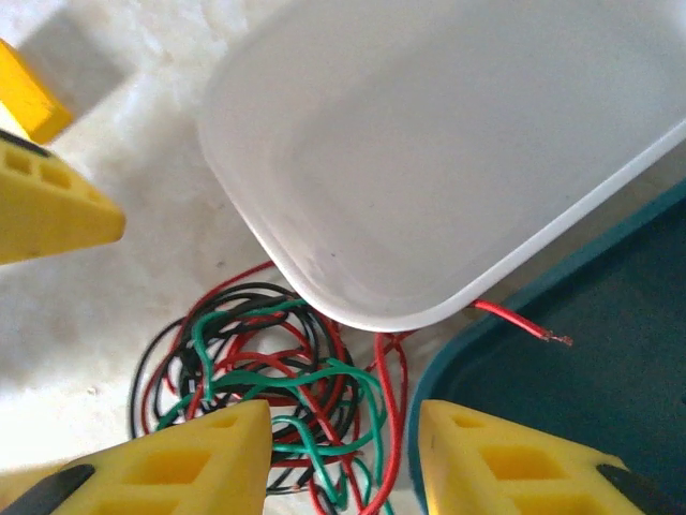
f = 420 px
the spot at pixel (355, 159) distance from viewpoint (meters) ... 0.247
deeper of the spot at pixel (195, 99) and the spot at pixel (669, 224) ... spot at pixel (195, 99)
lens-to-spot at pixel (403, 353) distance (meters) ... 0.217
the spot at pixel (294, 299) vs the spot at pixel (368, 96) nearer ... spot at pixel (294, 299)
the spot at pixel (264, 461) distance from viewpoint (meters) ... 0.085
